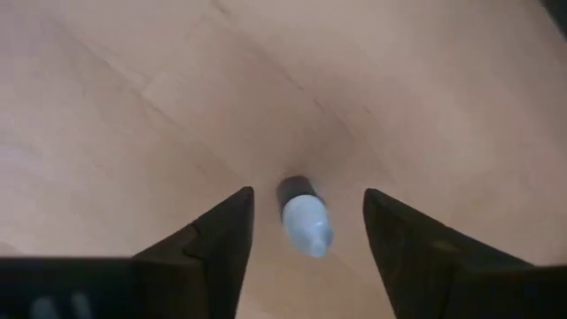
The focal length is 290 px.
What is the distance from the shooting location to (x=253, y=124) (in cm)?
12.4

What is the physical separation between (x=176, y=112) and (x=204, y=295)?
3.21 inches

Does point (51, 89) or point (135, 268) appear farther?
point (51, 89)

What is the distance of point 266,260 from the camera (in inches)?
5.49

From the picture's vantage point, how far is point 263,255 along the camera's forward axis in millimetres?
139

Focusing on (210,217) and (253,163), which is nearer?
(210,217)

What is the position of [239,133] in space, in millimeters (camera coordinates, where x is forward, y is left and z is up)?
(124, 18, 11)

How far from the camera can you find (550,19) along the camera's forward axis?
0.123 meters

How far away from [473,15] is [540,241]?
4.76 inches

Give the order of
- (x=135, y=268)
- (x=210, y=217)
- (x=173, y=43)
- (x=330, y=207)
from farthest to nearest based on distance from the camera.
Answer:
1. (x=330, y=207)
2. (x=173, y=43)
3. (x=210, y=217)
4. (x=135, y=268)

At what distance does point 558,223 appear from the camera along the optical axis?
14.8cm

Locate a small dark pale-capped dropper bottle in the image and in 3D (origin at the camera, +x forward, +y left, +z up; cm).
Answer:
[304, 211], at (10.2, -0.8, -1.8)

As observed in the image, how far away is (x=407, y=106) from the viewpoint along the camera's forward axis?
0.128m

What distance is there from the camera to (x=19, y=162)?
0.120 m

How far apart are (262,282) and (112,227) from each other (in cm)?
7.4

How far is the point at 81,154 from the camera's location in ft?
0.397

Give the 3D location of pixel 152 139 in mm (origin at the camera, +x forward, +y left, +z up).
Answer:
(122, 54, 9)

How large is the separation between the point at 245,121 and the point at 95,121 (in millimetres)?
62
